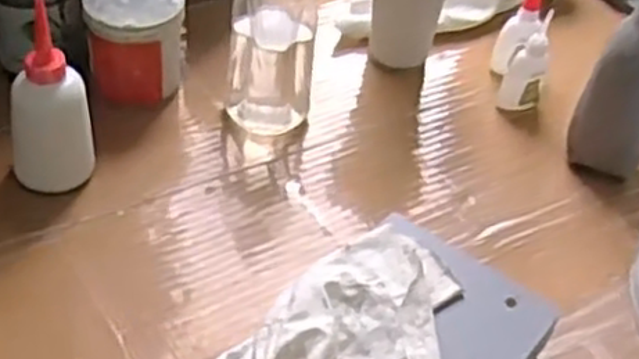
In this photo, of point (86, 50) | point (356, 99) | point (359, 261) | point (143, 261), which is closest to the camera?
point (359, 261)

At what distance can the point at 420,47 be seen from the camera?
2.853 ft

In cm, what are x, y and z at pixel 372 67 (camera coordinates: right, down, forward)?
(5.1, -11.1, 91.3)

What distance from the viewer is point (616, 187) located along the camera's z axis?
0.831 meters

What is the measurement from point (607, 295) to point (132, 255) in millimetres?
351

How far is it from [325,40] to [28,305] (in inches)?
16.42

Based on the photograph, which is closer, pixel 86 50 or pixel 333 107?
pixel 86 50

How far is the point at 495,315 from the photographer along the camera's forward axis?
2.041 feet

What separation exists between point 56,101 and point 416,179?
0.389 metres

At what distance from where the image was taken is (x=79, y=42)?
30.56 inches

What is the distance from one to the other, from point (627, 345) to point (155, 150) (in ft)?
1.266

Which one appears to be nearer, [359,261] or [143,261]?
[359,261]

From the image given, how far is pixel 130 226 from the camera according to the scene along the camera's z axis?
712 mm

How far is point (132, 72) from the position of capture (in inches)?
30.65

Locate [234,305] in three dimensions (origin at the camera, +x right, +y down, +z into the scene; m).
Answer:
(-0.061, 0.089, 0.670)

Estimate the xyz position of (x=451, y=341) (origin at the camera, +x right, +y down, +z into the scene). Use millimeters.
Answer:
(81, 100, 603)

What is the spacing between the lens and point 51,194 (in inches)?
28.34

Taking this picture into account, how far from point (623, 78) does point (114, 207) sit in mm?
416

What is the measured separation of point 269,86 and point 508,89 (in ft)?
0.768

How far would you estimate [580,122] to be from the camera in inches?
31.56

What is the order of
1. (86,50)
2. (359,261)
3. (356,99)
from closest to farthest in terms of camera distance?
(359,261)
(86,50)
(356,99)

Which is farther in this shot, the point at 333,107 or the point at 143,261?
the point at 333,107

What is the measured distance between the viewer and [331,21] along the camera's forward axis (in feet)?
3.027
